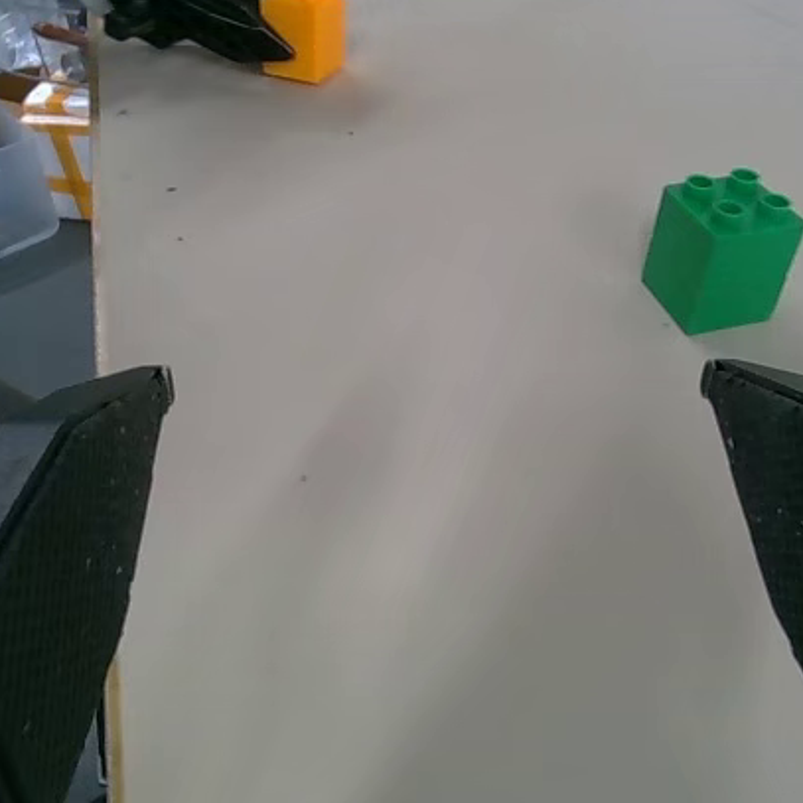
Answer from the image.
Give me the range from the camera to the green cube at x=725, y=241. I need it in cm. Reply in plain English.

22.3 centimetres or so.

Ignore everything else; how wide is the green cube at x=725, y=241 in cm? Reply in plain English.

About 4.1 centimetres.

